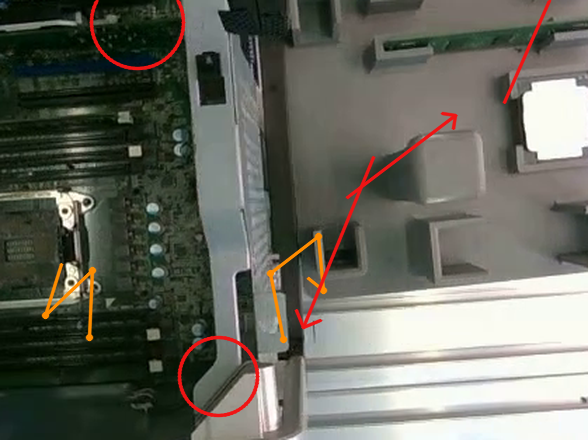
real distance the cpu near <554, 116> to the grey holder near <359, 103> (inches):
4.8
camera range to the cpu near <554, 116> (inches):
13.7
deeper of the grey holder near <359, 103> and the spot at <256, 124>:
grey holder near <359, 103>
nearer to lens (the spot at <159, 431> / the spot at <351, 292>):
spot at <159, 431>
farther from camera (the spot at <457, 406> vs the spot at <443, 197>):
spot at <457, 406>
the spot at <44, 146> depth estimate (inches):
14.2
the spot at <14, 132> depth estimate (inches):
14.2
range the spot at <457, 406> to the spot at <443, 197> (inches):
8.2
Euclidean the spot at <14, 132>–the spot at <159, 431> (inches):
8.5
